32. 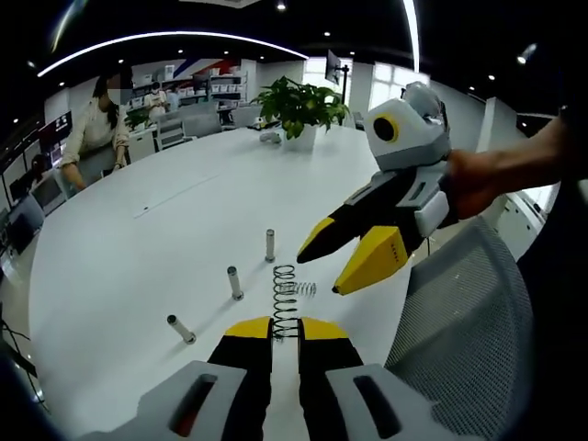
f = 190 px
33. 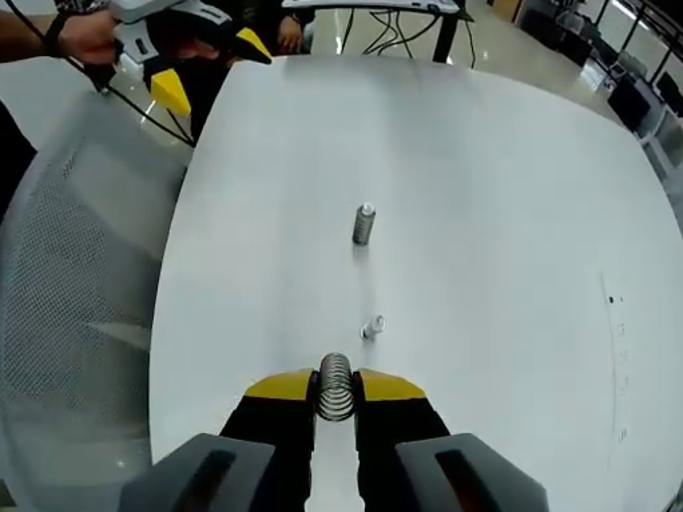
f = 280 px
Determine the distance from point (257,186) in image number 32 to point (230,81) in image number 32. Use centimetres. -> 648.1
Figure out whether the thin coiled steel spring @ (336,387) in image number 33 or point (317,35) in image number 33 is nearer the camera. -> thin coiled steel spring @ (336,387) in image number 33
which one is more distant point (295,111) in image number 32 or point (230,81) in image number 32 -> point (230,81) in image number 32
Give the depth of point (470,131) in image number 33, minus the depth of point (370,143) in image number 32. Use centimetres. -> 19.1
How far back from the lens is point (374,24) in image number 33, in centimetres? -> 192.6
